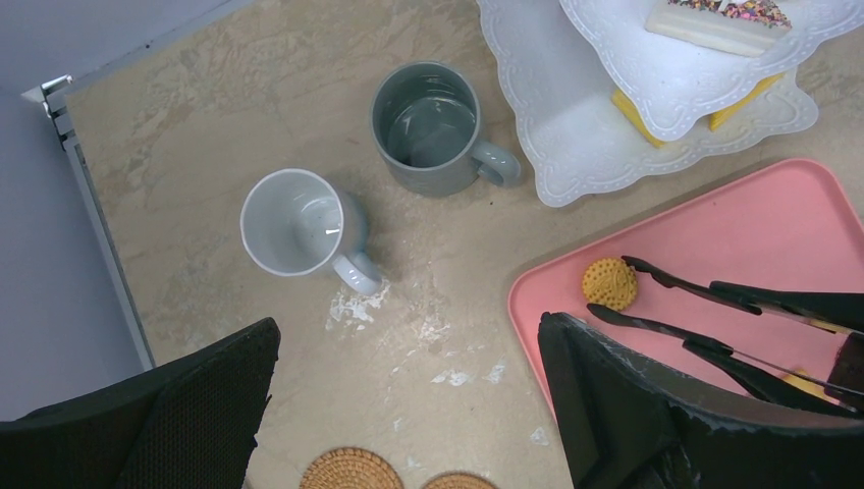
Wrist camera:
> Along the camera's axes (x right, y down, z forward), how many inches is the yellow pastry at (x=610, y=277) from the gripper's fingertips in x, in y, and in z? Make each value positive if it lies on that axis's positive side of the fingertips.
[6.4, 0.0, 9.5]
